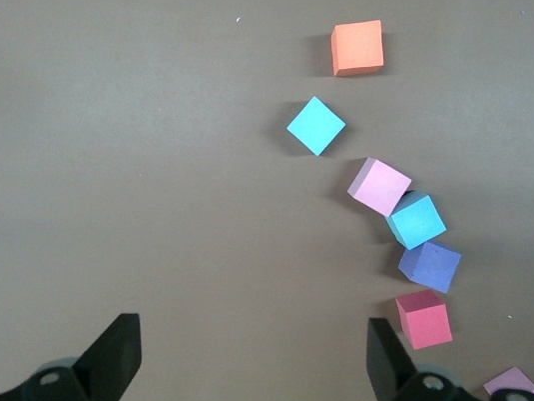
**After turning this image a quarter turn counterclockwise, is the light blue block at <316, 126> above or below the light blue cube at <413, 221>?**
Below

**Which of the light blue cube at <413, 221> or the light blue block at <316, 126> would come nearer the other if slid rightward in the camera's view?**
The light blue block

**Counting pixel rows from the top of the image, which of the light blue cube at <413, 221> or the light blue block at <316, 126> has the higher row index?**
The light blue cube

